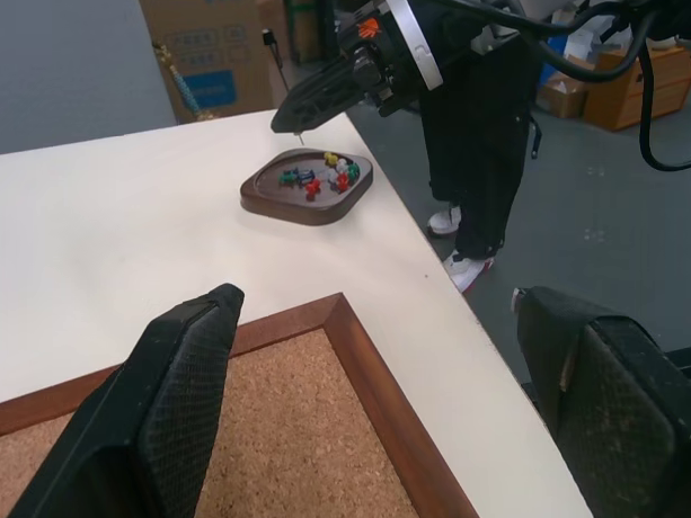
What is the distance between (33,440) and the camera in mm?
182

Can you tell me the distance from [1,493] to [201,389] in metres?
0.152

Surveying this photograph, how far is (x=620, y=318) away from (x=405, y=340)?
0.157 m

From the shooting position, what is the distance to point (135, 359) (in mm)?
69

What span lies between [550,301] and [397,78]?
20.9cm

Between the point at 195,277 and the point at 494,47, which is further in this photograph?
the point at 195,277

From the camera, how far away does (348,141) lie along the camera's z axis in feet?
1.451

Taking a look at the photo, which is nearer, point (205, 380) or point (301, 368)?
point (205, 380)

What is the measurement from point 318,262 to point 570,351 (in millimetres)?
219

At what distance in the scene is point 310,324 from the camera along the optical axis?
22.3 cm

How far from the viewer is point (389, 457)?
16.7 centimetres

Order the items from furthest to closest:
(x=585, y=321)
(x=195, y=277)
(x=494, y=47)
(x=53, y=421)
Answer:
(x=195, y=277) → (x=494, y=47) → (x=53, y=421) → (x=585, y=321)

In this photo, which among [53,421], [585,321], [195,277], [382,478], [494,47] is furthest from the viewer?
[195,277]

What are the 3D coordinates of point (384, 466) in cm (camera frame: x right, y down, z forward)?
(1.5, 7.8, 16.5)

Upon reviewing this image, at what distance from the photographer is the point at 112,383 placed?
65mm

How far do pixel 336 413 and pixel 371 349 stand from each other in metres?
0.036

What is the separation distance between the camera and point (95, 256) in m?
0.314

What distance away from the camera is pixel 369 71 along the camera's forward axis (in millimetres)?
254

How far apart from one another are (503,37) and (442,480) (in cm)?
22.7

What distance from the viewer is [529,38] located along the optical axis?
23.8 cm

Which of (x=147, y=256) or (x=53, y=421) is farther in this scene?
(x=147, y=256)

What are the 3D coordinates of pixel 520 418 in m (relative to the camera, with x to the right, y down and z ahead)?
(0.075, 0.069, 0.190)

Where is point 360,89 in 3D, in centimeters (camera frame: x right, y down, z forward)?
(0.9, -10.4, 27.5)
